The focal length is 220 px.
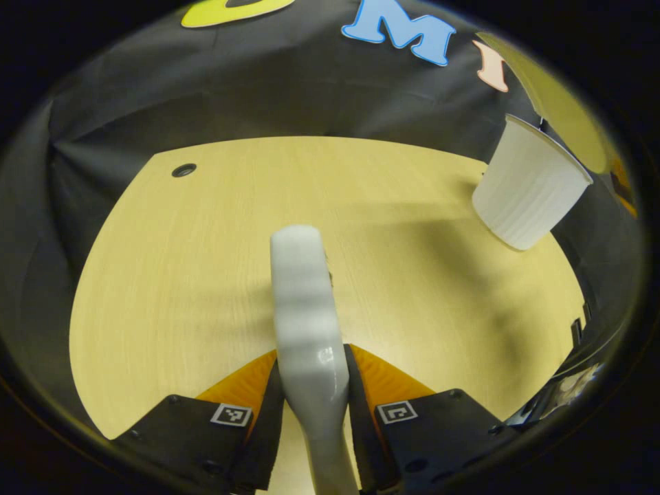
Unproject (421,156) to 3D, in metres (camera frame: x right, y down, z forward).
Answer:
(0.270, -0.298, 0.545)

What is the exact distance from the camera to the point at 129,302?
0.596 feet

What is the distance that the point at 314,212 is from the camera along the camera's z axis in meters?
0.32

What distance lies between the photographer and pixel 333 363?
0.335 feet

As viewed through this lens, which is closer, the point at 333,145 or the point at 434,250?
the point at 434,250

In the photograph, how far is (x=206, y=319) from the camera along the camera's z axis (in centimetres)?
19.6

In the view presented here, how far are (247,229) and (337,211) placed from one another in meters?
0.14

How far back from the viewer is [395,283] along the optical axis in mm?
261

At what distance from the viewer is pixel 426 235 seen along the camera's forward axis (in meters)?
0.33

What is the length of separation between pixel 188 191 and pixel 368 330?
38.6 cm

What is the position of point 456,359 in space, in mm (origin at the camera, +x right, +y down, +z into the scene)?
(157, 151, 199)

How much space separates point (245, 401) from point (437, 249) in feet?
1.06

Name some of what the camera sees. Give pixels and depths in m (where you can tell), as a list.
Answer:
- small broom (307,309): 0.120 m
- desktop (182,289): 0.212 m
- garbage bin (529,185)

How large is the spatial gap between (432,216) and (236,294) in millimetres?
344

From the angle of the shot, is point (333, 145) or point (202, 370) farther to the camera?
point (333, 145)

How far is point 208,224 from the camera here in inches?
11.09

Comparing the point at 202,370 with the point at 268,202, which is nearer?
the point at 202,370

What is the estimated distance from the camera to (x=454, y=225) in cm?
35.6
